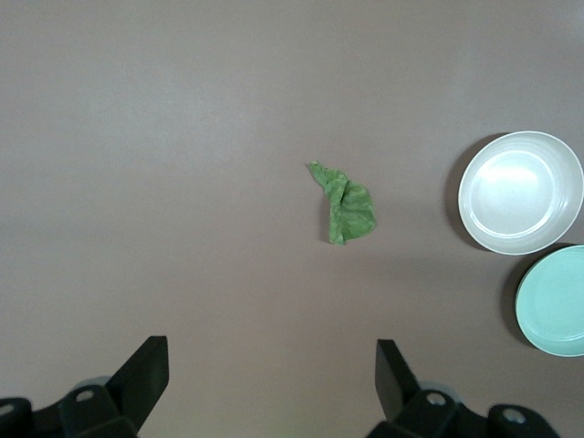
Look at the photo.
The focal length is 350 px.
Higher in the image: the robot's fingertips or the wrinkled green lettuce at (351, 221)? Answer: the wrinkled green lettuce at (351, 221)
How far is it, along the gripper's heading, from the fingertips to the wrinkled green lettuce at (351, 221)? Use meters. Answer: 0.422 m
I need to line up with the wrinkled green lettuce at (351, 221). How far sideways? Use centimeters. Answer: right 10.3 cm
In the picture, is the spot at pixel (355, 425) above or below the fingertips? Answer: below
